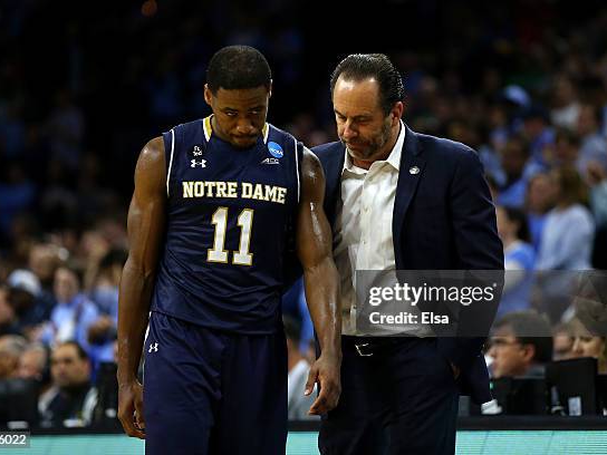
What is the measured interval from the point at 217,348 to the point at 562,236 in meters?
9.47

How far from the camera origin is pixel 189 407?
907cm

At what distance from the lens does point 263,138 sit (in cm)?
962

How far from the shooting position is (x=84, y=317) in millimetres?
20401

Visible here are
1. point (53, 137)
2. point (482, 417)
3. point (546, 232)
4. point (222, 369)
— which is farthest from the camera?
point (53, 137)

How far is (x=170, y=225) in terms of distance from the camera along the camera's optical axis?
31.1 ft

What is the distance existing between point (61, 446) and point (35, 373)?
4326 mm

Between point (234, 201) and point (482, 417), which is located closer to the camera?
point (234, 201)

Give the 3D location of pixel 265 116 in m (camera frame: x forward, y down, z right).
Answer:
(9.43, -0.39, -0.14)

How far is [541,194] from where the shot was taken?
62.6 feet

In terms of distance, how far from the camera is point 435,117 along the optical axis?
2493 cm

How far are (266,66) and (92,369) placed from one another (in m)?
7.90

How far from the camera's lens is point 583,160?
69.8 ft

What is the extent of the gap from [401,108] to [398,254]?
1.83 ft

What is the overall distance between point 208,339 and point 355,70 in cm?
115

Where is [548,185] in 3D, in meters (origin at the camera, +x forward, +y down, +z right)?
(19.02, -0.30, 1.75)

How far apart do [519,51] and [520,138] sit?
711 centimetres

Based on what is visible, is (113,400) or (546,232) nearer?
(113,400)

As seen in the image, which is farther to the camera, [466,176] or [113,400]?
[113,400]

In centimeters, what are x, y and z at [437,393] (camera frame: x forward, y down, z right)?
(966, 60, 49)

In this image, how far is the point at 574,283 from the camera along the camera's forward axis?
11.8 m

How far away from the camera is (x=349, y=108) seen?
955 centimetres

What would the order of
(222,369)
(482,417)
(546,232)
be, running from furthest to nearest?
(546,232)
(482,417)
(222,369)
